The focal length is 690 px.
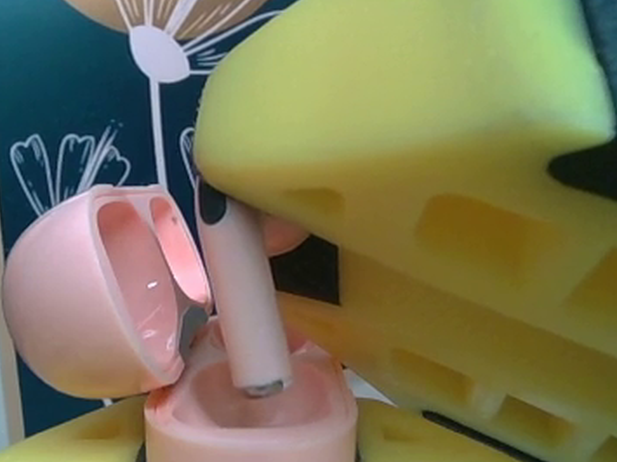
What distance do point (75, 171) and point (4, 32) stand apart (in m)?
0.11

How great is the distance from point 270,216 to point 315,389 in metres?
0.02

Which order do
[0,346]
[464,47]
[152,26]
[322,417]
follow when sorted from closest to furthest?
[464,47], [322,417], [0,346], [152,26]

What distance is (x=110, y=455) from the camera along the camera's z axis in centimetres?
7.6

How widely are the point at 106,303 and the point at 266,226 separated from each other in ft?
0.06

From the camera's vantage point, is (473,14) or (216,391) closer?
(473,14)

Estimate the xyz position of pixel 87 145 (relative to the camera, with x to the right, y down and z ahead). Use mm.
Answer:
(-164, -64, 497)

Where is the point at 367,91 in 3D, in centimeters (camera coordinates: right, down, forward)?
(0.5, -1.1, 5.6)

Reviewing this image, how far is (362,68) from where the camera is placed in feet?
0.19

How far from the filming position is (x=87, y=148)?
49.7cm

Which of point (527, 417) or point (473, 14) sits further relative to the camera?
point (527, 417)

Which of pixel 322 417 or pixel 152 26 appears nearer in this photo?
pixel 322 417

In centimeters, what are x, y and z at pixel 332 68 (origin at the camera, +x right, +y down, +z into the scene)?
(0.2, -1.4, 6.0)

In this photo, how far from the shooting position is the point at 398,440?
82mm

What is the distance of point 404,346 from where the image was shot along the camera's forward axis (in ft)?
0.26

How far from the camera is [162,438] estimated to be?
6.9 cm

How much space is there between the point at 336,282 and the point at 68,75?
1.510 feet

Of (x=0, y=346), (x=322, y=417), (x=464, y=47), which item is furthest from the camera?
(x=0, y=346)

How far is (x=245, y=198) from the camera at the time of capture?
2.63 inches

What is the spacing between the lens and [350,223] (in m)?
0.06

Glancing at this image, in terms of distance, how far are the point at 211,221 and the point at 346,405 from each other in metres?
0.02

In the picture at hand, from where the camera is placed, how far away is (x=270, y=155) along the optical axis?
62 mm

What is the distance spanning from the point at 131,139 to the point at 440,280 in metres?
0.48
